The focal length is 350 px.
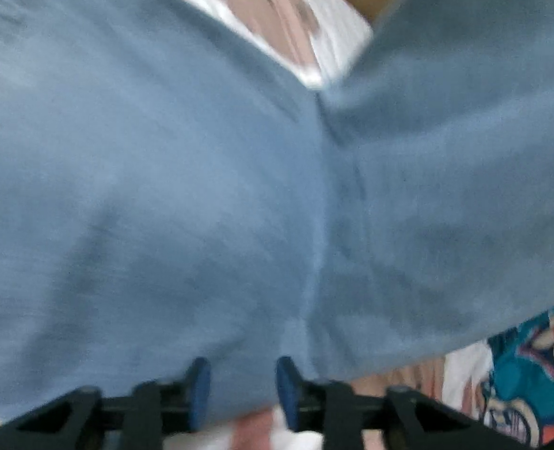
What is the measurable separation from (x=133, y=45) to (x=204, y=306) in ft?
0.590

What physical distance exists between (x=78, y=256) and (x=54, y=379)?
63 mm

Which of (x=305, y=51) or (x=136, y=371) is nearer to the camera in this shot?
(x=136, y=371)

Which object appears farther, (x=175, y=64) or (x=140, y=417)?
(x=175, y=64)

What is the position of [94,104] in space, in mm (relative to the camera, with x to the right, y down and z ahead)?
(-102, -74, 174)

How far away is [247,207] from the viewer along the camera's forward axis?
23.5 centimetres

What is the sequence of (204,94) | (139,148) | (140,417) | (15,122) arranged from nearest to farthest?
(140,417) → (15,122) → (139,148) → (204,94)

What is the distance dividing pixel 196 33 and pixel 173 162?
104 millimetres

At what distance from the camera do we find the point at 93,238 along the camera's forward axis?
163 mm

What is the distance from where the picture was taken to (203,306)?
19.9cm

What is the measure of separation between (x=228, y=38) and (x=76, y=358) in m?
0.239

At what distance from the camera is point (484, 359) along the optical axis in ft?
1.785

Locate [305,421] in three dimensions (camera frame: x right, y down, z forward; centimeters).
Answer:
(0.9, 5.6, 9.0)

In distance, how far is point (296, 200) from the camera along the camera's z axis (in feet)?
0.880

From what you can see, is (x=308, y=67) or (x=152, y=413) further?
(x=308, y=67)

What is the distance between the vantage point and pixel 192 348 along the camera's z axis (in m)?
0.186

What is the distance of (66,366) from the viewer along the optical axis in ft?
0.446

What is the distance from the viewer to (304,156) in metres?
0.289

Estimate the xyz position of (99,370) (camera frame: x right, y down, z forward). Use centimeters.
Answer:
(-8.8, 7.0, 14.7)

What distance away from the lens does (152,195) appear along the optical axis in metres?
0.191

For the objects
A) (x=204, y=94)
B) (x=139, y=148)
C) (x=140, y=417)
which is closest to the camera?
(x=140, y=417)

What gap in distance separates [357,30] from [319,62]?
19.4 cm

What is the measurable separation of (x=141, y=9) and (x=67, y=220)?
15.3 centimetres
